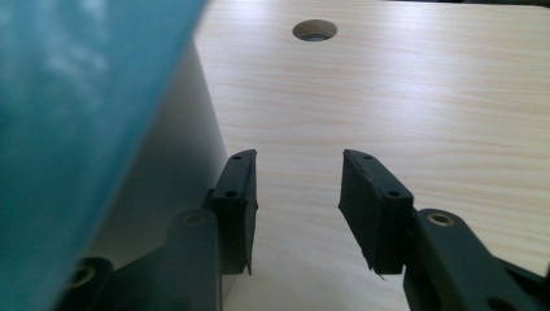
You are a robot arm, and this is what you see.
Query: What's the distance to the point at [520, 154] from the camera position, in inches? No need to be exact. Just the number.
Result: 8
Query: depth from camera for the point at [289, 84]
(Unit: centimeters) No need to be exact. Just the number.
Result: 26
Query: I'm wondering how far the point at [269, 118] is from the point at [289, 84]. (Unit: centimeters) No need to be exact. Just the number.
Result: 5
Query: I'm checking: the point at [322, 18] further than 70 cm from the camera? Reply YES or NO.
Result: NO
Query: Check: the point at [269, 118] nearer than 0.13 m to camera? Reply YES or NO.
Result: NO
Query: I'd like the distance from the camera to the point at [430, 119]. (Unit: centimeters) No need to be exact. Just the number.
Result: 22
